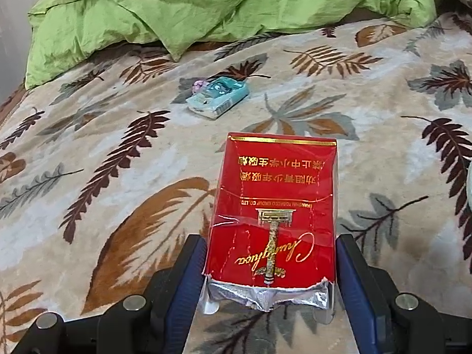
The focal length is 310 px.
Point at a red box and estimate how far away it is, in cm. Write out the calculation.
Pixel: (276, 183)
Edges: (212, 219), (334, 226)
Apparent size = sqrt((334 - 212)^2 + (226 - 219)^2) = 122 px
True size: about 4.8 cm
Depth = focal length * true size / apparent size = 310 * 4.8 / 122 = 12.2 cm
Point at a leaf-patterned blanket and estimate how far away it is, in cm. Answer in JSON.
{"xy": [87, 192], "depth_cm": 30.9}
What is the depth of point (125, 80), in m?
0.539
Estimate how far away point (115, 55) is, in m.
0.640
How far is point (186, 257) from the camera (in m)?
0.100
